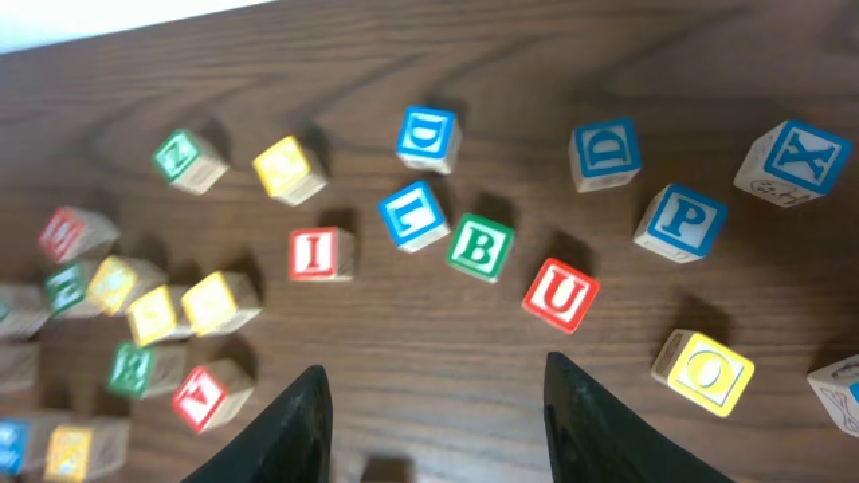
### If the wrist camera rolled 180 degrees about its lens axis, on which side of the green cube @ 481,246 would the yellow cube @ 699,368 appear, left or right?
Left.

### If the image gets a direction arrow showing which way the gripper must move to reach the yellow cube @ 699,368, does it point left or right?
Right.

### Turning the photo upside down by spinning it 180 degrees, on which side would the red-faced cube @ 561,293 appear, right or left?
Left.

